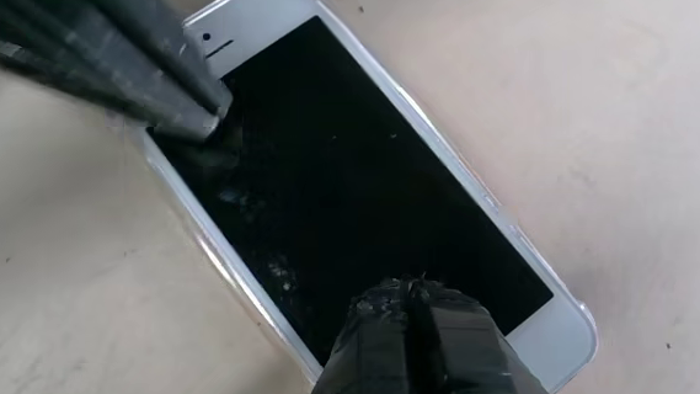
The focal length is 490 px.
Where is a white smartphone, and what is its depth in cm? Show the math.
Position in the image: (324, 144)
Edges: (252, 306), (446, 143)
Apparent span = √((446 - 252)² + (306 - 143)²) = 253 px
True span ≈ 6.1 cm
Distance from the camera = focal length × true span / apparent span = 490 × 6.1 / 253 = 11.8 cm
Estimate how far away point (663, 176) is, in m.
0.125
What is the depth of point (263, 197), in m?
0.111
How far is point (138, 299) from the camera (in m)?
0.111
